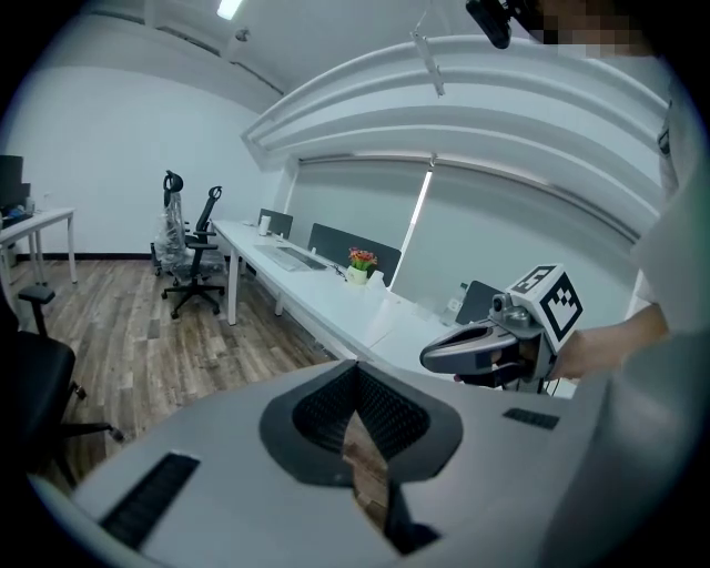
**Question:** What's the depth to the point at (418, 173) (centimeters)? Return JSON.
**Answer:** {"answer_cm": 113.0}

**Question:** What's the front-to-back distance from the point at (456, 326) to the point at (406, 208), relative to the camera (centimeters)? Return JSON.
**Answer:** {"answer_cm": 44.1}

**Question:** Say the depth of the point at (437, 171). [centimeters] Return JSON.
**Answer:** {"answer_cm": 104.6}

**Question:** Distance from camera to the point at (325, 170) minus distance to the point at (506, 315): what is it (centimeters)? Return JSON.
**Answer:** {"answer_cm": 155.2}

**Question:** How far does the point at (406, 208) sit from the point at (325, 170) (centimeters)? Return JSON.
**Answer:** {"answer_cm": 114.0}

